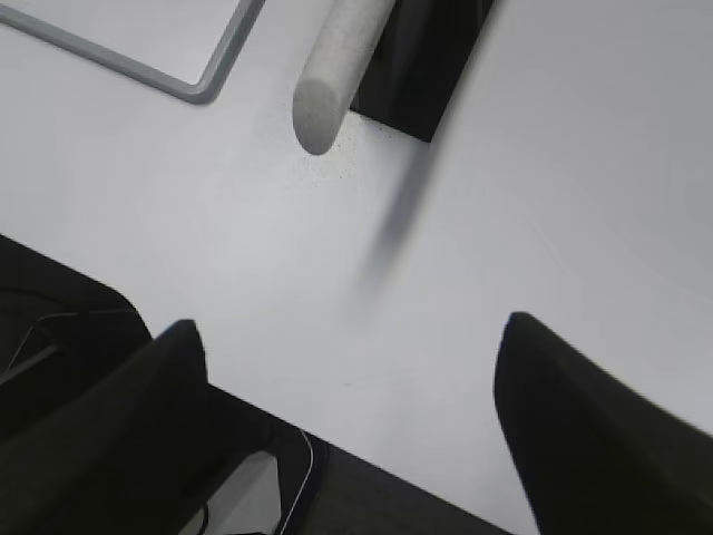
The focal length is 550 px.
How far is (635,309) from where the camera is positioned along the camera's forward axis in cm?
31.3

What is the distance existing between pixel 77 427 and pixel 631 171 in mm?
327

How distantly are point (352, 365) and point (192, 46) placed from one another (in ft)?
0.71

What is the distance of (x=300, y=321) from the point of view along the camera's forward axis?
1.034 ft

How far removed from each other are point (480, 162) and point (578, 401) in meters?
0.26

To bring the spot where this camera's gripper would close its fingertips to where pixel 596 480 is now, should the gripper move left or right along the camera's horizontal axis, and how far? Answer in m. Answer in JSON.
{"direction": "right", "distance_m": 0.035}

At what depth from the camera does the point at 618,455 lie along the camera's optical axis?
0.07m

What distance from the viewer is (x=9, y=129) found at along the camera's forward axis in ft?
1.11

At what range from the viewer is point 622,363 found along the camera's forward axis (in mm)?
308

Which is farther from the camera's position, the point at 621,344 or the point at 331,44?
the point at 621,344

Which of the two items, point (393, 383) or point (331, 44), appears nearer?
point (331, 44)

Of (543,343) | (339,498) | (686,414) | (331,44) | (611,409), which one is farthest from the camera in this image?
(339,498)

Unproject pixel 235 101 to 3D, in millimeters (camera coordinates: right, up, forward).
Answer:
(-76, 90, 339)

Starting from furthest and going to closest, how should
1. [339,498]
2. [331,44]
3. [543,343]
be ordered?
[339,498] → [331,44] → [543,343]

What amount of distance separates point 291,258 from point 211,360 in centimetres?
7.4

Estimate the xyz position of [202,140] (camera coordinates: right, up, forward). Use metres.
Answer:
(-0.096, 0.065, 0.335)

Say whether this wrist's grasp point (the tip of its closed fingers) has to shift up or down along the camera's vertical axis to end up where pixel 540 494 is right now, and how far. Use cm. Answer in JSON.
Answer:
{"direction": "down", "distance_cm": 1.9}

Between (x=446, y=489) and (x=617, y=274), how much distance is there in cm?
15.5

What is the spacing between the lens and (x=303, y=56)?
0.34m

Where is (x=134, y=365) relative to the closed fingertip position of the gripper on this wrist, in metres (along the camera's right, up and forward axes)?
(-0.038, 0.005, -0.025)

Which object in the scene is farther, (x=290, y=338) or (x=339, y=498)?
(x=339, y=498)

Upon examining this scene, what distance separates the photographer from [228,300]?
1.043ft

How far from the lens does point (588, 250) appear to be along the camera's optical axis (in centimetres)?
31.9

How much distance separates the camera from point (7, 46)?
346 mm

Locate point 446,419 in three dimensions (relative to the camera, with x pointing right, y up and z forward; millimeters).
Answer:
(48, -96, 304)

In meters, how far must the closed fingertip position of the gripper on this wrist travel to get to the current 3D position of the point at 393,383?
0.20

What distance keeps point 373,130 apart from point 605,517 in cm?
28.1
